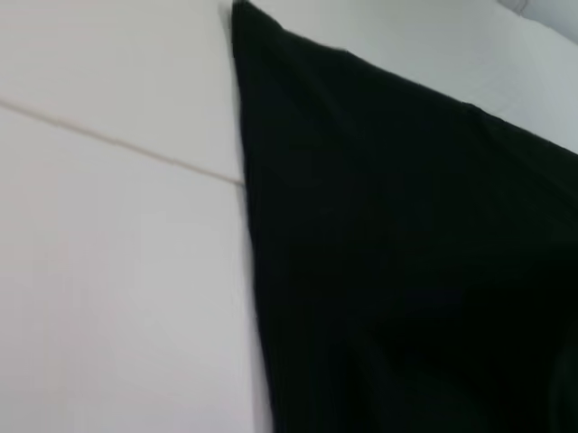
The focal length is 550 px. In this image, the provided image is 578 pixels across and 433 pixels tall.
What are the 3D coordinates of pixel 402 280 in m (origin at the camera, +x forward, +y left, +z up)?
(0.323, -0.070, -0.036)

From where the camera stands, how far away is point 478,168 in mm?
457

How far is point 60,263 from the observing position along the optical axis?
0.761 feet

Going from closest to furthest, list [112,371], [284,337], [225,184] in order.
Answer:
[112,371], [284,337], [225,184]

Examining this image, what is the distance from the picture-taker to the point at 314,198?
0.332 m

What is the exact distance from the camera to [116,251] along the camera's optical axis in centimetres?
24.8

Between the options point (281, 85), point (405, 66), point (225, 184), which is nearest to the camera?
point (225, 184)

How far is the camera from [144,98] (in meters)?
0.320

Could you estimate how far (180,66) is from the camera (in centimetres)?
35.6

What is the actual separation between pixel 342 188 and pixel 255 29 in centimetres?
15.2

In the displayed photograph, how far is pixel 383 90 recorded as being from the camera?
1.516 ft

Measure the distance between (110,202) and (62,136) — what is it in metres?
0.044

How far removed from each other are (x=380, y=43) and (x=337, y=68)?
0.102 m

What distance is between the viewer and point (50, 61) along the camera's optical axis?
0.301 metres

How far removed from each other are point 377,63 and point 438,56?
11.5cm

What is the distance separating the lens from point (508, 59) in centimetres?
67.6

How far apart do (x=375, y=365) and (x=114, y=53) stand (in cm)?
23.3

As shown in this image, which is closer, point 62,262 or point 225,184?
point 62,262

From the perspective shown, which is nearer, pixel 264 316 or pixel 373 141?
pixel 264 316

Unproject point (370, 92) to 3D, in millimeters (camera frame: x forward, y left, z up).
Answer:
(449, -72, 104)

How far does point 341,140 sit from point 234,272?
0.153 m

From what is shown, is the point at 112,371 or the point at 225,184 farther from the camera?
the point at 225,184

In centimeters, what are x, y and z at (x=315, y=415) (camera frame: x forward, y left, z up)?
(23.6, -1.4, -8.4)
